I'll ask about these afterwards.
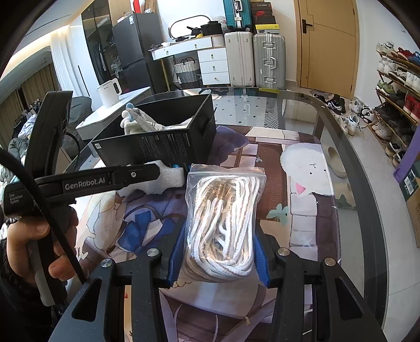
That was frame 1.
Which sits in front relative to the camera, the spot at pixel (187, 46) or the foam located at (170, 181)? For the spot at pixel (187, 46) versus the foam located at (170, 181), closer to the camera is the foam located at (170, 181).
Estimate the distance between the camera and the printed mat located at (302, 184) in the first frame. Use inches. Relative to the camera, the printed mat located at (302, 184) in the first frame sits at a depth of 7.3 inches.
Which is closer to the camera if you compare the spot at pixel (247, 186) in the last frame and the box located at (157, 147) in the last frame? Between the spot at pixel (247, 186) in the last frame and the box located at (157, 147) in the last frame, the lens is nearest to the spot at pixel (247, 186) in the last frame.
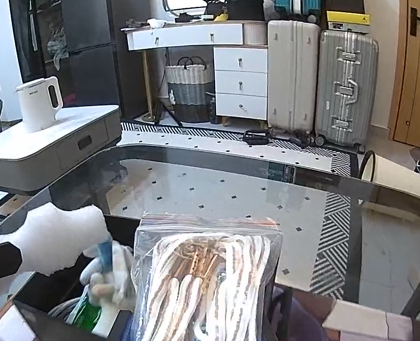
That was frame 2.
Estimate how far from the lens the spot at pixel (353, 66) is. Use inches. The distance between the lens and the spot at pixel (353, 66) is 59.8 inches.
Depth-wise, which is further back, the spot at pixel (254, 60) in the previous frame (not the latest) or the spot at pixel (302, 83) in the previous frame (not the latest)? Between the spot at pixel (254, 60) in the previous frame (not the latest) and the spot at pixel (302, 83) in the previous frame (not the latest), the greater distance from the camera belongs to the spot at pixel (302, 83) in the previous frame (not the latest).
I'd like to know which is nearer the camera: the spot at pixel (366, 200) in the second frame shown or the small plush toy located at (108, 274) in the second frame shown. Looking at the spot at pixel (366, 200) in the second frame shown and the small plush toy located at (108, 274) in the second frame shown, what sits nearer the lens is the small plush toy located at (108, 274) in the second frame shown.
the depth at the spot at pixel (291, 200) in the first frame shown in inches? The spot at pixel (291, 200) in the first frame shown sits 6.8 inches from the camera.
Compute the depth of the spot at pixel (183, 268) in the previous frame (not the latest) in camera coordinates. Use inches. The range from the camera to the spot at pixel (183, 268) in the previous frame (not the latest) is 3.7 inches.
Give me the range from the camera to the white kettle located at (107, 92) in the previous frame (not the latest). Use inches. From the lens, the white kettle located at (107, 92) in the previous frame (not the latest) is about 36.6 inches away.
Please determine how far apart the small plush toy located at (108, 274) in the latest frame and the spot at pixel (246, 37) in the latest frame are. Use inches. Measured in 3D, the distance from the small plush toy located at (108, 274) in the latest frame to the spot at pixel (246, 37) in the latest frame is 71.9 inches.
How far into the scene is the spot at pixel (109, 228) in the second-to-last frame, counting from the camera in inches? Relative to the camera, the spot at pixel (109, 228) in the second-to-last frame sits at a depth of 6.8 inches.
